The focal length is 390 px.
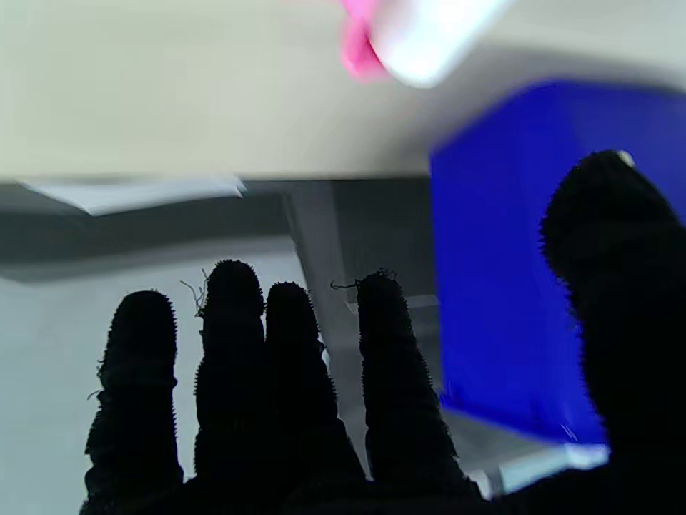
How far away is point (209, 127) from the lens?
11.72 inches

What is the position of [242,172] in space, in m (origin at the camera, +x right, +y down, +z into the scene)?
(-0.103, -0.086, 0.399)

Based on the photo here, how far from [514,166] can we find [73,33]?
0.285 meters

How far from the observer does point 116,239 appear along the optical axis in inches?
17.84

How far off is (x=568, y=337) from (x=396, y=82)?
0.679 ft

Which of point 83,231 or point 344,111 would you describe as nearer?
point 344,111

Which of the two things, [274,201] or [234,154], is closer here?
[234,154]

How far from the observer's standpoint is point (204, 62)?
8.73 inches

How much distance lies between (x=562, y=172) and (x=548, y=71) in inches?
2.90

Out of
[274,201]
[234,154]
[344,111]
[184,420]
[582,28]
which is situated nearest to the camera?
[582,28]

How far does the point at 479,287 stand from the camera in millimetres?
335

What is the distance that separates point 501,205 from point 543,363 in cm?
12.2

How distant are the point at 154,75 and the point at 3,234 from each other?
32.9 cm

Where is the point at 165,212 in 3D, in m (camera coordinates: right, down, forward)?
(-0.217, -0.055, 0.474)

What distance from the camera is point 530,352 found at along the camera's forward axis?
0.282 metres

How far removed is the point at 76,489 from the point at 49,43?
419mm

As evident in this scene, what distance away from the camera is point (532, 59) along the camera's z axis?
26.1 centimetres

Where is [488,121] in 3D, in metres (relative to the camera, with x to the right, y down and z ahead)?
(0.121, -0.112, 0.327)

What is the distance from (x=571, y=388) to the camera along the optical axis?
25.7 cm

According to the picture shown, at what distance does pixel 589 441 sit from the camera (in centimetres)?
24.9

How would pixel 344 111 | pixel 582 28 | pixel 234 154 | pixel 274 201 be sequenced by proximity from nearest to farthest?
pixel 582 28 → pixel 344 111 → pixel 234 154 → pixel 274 201

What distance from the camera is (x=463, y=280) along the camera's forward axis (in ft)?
1.167
